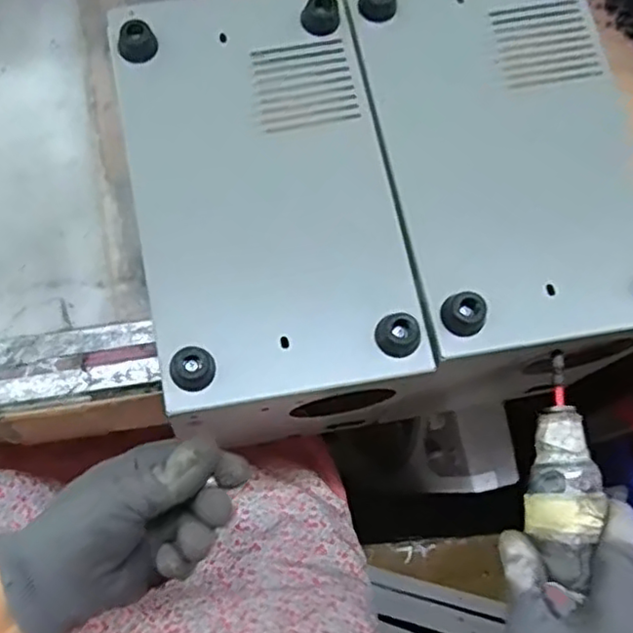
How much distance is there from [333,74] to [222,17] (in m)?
0.09

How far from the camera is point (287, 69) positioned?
1.450 feet

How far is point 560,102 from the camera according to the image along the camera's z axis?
45.6 centimetres

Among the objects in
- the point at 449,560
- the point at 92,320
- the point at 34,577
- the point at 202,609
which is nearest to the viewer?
the point at 34,577

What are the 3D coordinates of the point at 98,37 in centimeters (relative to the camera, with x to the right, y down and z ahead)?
(-14.6, -18.3, 44.8)

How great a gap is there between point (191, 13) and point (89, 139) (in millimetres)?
111

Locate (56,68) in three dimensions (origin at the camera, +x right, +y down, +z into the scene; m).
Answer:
(-0.173, -0.162, 0.438)

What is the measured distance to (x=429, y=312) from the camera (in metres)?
0.40

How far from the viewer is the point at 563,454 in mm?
395

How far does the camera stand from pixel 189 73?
42.9 centimetres

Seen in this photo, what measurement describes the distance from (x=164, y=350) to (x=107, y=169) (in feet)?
0.42

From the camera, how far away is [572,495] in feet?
1.25

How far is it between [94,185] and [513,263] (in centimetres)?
25.9

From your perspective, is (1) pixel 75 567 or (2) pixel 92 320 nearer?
(1) pixel 75 567

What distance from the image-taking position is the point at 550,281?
413 mm

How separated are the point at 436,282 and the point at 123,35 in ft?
0.81

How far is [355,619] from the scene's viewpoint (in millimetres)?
459

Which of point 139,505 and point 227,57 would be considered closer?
point 139,505

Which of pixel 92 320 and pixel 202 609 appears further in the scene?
pixel 202 609

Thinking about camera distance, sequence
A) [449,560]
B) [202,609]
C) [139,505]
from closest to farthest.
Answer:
1. [139,505]
2. [202,609]
3. [449,560]

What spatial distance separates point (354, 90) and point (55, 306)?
230 millimetres

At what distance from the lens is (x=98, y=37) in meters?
0.45

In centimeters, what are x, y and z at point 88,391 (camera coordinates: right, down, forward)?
(-13.4, 4.4, 36.7)
